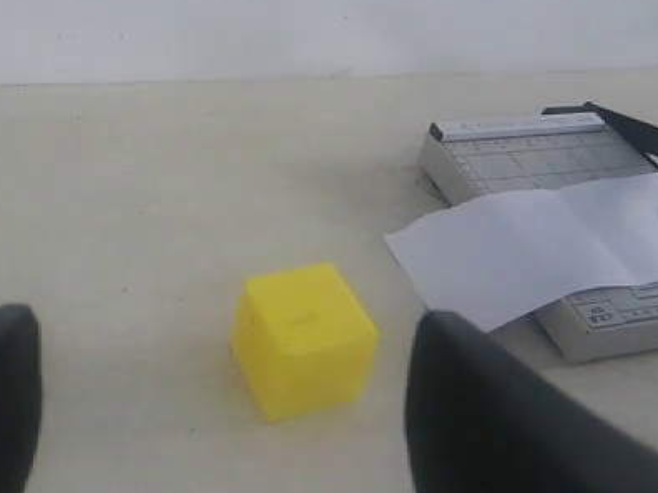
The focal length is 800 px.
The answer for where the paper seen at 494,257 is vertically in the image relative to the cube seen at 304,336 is up.
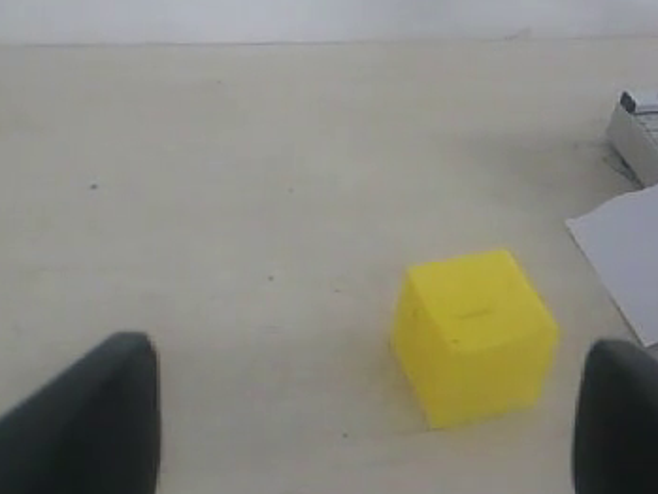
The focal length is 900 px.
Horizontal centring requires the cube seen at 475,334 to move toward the left.
